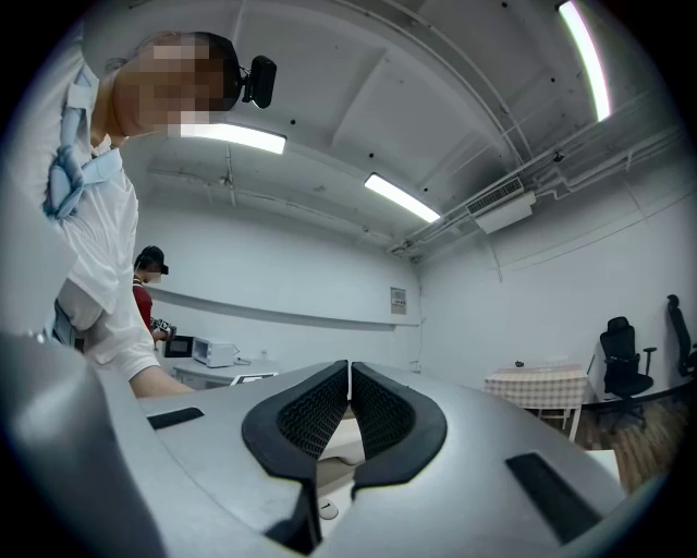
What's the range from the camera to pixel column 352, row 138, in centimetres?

162.8 cm

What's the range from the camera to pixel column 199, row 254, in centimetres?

182.4 cm

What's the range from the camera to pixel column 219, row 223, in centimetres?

202.9 cm

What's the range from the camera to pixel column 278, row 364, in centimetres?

202.5 cm

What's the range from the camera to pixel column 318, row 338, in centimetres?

238.7 cm

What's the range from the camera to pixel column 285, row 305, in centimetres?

223.3 cm

